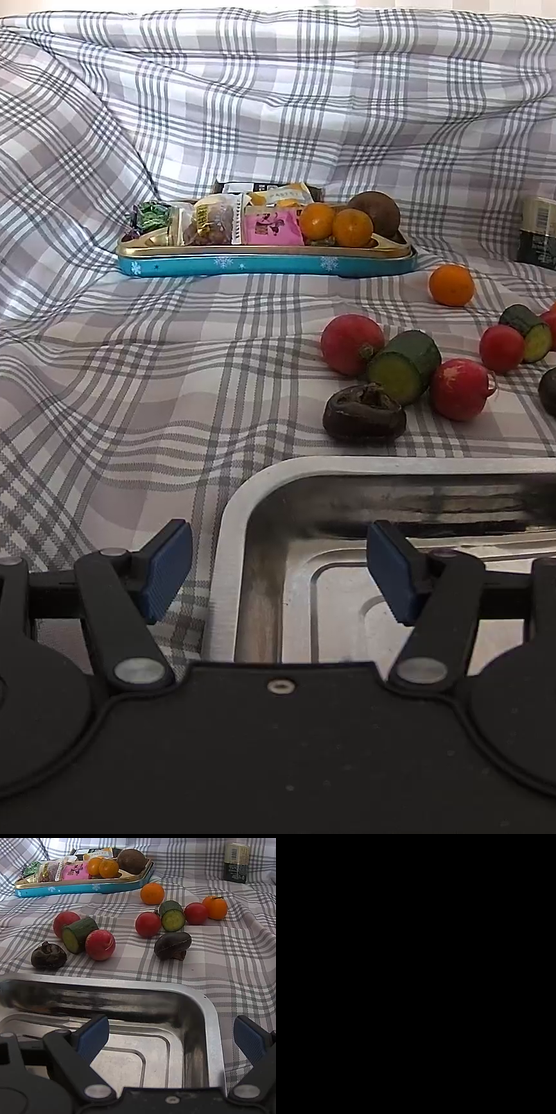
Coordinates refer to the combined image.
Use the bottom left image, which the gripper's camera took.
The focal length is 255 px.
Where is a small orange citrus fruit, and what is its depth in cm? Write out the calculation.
Location: (215, 907)
Edge pixels: (214, 896), (214, 920)
Apparent size = 920 - 896 = 24 px
True size ≈ 3.6 cm
Depth = focal length × true size / apparent size = 255 × 3.6 / 24 = 38.2 cm
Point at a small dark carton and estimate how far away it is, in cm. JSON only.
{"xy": [236, 862], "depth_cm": 53.1}
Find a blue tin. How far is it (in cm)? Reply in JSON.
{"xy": [85, 889], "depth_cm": 45.9}
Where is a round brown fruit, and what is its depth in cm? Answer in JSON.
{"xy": [131, 861], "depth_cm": 48.8}
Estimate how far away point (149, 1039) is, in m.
0.22
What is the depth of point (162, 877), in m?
0.55
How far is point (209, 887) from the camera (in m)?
0.49
